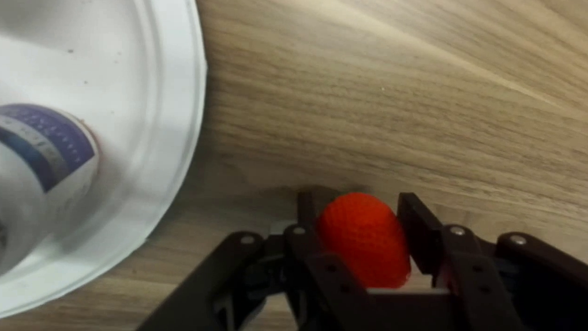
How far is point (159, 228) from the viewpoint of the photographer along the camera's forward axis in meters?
0.17

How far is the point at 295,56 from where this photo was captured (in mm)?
160

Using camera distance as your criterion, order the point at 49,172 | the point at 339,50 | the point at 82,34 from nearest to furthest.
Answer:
the point at 49,172
the point at 82,34
the point at 339,50

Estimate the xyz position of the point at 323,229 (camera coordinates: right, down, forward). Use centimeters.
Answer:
(1.3, 2.8, 14.9)

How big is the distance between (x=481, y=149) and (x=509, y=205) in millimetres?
50

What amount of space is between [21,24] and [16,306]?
11.6 cm

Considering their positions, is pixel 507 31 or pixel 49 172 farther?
pixel 507 31

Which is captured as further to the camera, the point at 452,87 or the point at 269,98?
the point at 452,87

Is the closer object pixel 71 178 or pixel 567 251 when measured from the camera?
pixel 71 178

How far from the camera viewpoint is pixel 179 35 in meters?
0.13

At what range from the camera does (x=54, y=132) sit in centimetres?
12.1

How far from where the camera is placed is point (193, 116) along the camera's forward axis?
0.14 meters

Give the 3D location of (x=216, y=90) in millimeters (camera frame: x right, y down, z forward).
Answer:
(-35, -34, 157)

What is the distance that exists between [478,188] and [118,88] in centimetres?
20.5

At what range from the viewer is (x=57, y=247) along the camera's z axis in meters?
0.15

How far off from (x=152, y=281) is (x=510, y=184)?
0.22 metres

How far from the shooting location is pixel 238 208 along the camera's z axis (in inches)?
7.04

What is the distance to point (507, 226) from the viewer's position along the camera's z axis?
0.23m

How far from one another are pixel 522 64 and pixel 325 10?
118mm

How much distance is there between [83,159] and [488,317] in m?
0.14

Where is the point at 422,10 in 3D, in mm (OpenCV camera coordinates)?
(63, -75, 167)

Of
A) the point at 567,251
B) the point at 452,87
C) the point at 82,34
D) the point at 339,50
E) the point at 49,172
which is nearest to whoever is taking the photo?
the point at 49,172

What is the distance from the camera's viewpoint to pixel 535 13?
18.2 centimetres
